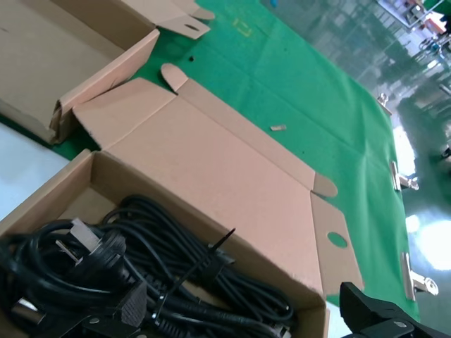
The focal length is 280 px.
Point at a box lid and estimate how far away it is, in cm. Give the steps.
Location: (192, 144)
Endpoints: (112, 90), (353, 252)
Apparent span = sqrt((353 - 112)^2 + (252 - 90)^2) = 290 px
True span: about 32.4 cm
Depth = focal length * true span / apparent span = 280 * 32.4 / 290 = 31.3 cm
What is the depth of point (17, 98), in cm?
25.9
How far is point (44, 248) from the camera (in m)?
0.171
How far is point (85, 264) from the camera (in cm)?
16.3
